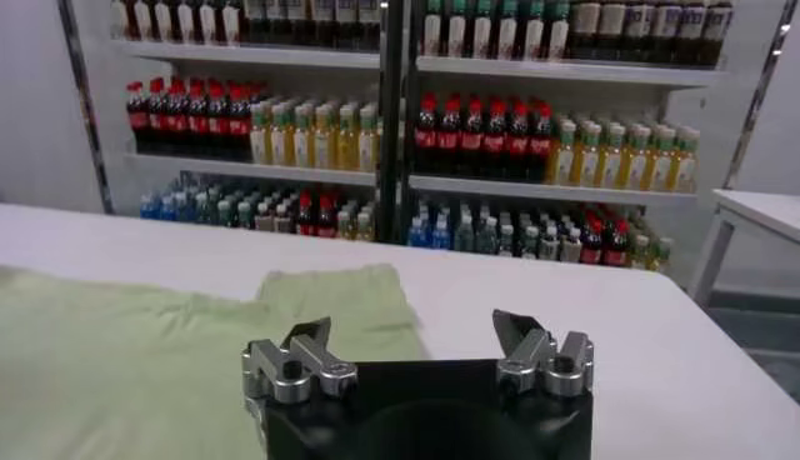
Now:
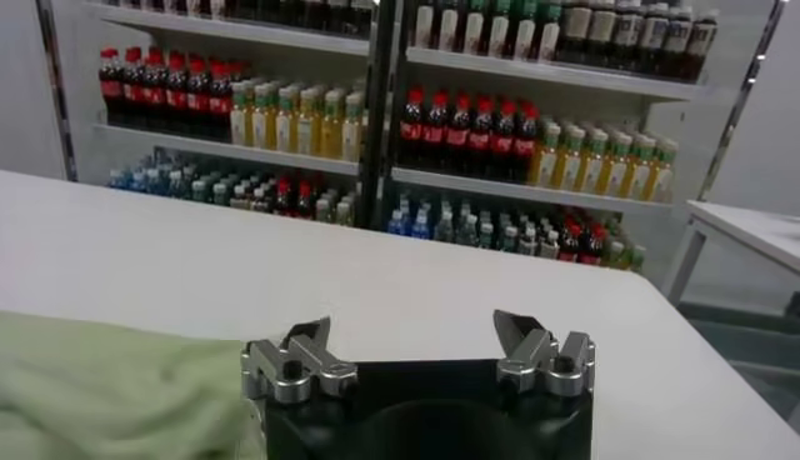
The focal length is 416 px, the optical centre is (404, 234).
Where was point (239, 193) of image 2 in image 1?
[262, 210]
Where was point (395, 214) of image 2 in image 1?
[415, 221]
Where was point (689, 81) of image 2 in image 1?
[707, 67]
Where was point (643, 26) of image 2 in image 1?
[654, 16]
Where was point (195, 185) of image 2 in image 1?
[220, 205]
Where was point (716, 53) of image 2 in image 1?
[734, 36]
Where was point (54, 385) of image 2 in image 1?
[108, 413]
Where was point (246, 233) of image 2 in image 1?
[272, 255]
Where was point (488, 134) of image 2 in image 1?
[502, 136]
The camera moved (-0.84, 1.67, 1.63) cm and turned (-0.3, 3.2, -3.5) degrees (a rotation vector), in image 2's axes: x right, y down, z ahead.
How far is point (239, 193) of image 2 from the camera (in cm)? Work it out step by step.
In image 1: (262, 210)
Lens distortion: small
With the camera's turn undone = (262, 210) rotated by (0.3, -3.2, 3.5) degrees = (237, 198)
Disparity in y = 198 - 193 = 5 px, too small to triangulate
Estimated depth ≈ 139.2 cm
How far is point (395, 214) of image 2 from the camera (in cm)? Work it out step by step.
In image 1: (415, 221)
Lens distortion: small
With the camera's turn undone = (415, 221) rotated by (0.3, -3.2, 3.5) degrees = (393, 219)
Disparity in y = 219 - 214 = 5 px, too small to triangulate
Estimated depth ≈ 137.4 cm
